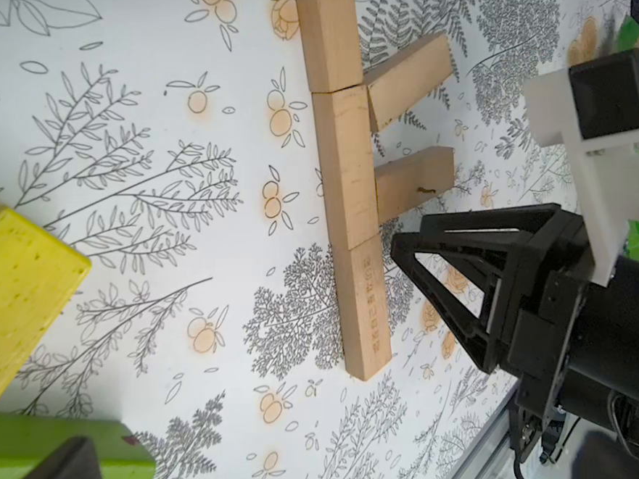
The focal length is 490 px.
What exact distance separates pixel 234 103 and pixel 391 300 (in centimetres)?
15.8

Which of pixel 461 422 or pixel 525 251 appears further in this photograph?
pixel 461 422

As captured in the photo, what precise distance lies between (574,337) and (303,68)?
0.172 meters

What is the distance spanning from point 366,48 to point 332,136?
0.056 meters

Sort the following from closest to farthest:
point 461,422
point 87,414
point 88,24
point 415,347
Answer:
point 88,24 → point 87,414 → point 415,347 → point 461,422

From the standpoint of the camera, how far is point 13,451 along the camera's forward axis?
0.482 ft

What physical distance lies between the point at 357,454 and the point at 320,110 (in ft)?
0.645

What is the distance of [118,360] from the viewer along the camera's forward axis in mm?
190

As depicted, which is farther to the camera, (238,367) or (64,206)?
(238,367)

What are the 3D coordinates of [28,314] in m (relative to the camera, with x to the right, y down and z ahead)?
(-0.078, 0.018, 0.137)

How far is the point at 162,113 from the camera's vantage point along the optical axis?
18.0 centimetres

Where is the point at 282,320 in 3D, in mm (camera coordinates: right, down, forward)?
(-18, 36, 245)

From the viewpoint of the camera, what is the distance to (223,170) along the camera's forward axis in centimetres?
20.4

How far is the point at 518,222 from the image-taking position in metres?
0.265

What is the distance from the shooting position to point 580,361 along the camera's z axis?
0.232m

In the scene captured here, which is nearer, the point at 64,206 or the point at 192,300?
the point at 64,206

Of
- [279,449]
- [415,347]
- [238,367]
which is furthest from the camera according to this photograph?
[415,347]

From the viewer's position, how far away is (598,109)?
208 mm

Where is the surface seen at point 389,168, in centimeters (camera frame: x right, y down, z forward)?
(3.9, -3.8, 26.8)

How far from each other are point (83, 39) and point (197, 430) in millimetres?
155

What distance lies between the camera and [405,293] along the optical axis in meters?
0.315

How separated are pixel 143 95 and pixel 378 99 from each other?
11.8 cm

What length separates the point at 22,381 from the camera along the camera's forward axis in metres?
0.168
